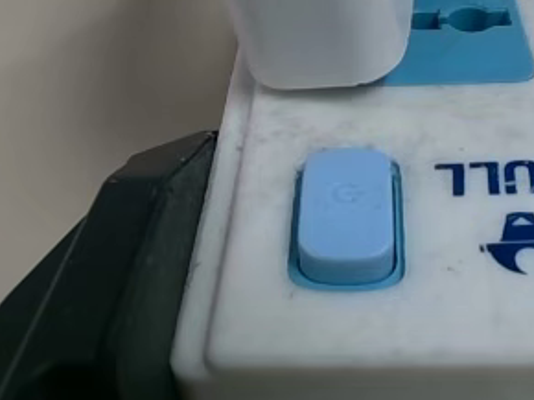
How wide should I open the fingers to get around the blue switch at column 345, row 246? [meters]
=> 0.012m
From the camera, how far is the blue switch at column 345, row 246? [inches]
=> 3.2in
